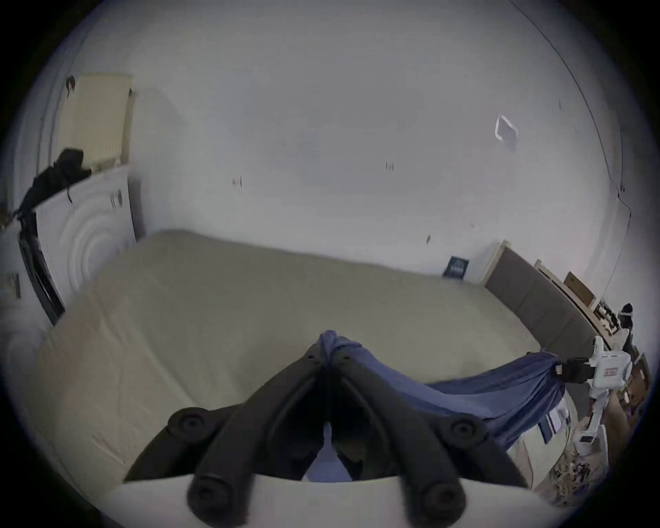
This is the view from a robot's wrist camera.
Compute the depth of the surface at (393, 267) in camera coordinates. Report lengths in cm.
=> 100.3
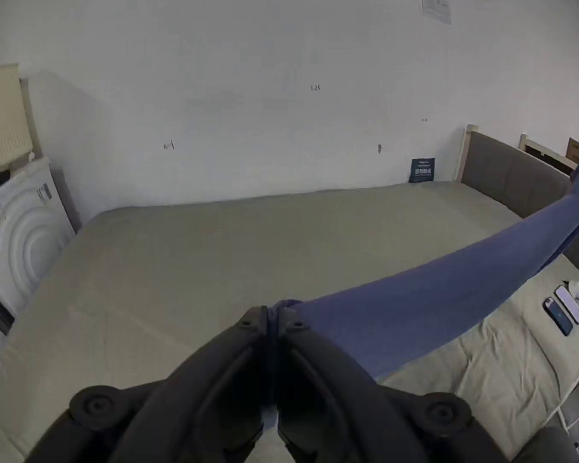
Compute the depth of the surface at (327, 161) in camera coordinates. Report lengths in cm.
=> 108.6
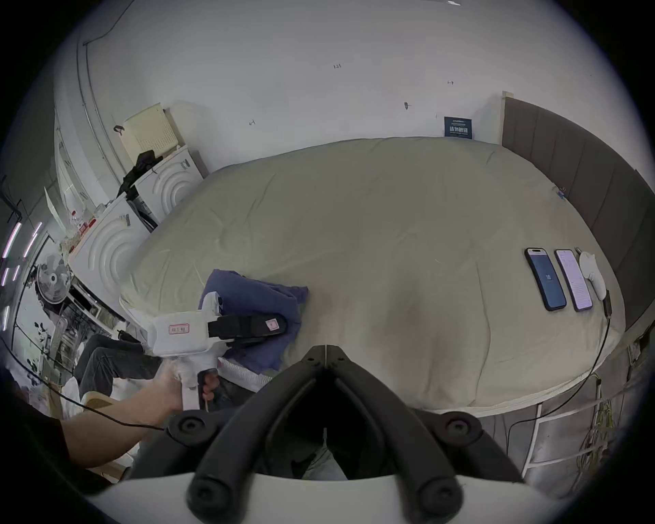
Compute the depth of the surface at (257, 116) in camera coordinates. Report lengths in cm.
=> 99.1
